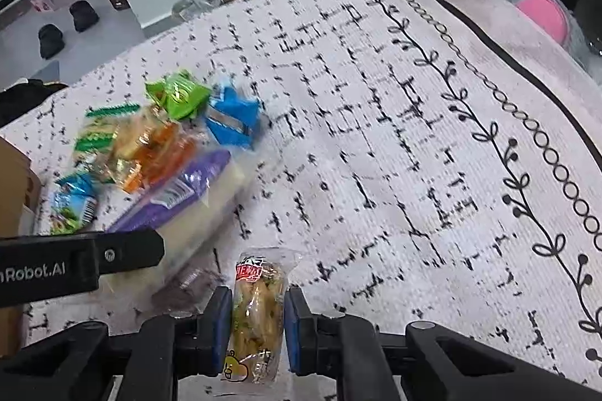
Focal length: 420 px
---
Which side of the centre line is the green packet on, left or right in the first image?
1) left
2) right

1) left

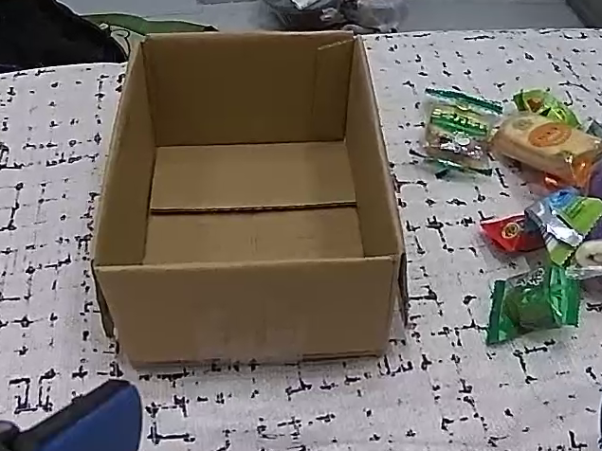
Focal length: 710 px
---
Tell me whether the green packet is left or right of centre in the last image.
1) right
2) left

1) right

